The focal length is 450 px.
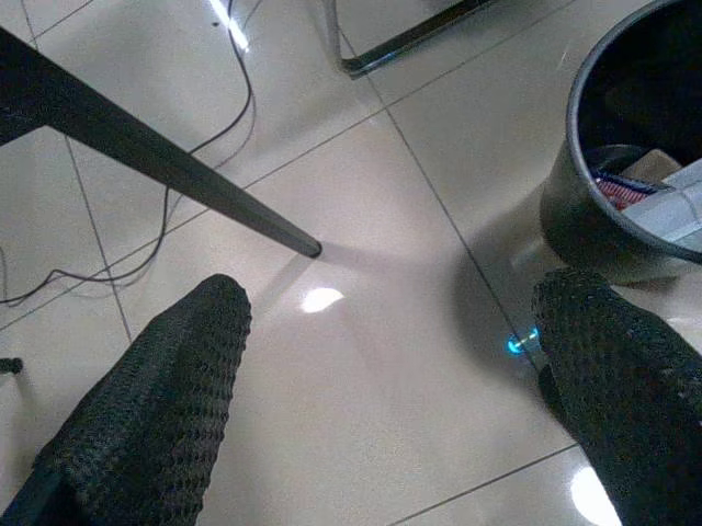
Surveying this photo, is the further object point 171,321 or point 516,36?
point 516,36

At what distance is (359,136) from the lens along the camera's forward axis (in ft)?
2.466

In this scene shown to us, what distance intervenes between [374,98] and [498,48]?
0.215 m

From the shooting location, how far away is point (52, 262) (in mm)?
852

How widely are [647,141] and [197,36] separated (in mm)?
807

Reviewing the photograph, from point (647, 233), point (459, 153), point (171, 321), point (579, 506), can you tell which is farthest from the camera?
point (459, 153)

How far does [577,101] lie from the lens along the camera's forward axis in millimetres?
399

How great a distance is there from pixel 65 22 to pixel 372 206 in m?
0.807

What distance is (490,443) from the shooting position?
628 millimetres

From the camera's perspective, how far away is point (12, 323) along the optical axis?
84.9 cm

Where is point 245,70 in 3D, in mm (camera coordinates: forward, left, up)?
(827, 207, 359)

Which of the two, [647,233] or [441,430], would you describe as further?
[441,430]

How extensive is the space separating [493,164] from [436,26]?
0.848 ft

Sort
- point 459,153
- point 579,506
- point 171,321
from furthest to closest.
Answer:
point 459,153, point 579,506, point 171,321

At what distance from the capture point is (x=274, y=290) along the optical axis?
73.6cm

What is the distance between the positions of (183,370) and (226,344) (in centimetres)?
1.9

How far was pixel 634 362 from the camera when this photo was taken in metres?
0.066

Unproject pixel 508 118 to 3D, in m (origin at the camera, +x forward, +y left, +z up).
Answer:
(0.700, -0.240, 0.227)

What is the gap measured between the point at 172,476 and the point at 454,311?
2.073ft

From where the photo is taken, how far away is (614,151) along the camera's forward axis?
64.4 centimetres

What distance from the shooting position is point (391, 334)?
685mm

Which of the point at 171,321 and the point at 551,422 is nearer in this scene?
the point at 171,321

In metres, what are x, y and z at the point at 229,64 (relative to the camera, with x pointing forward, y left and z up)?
(0.837, 0.239, 0.376)
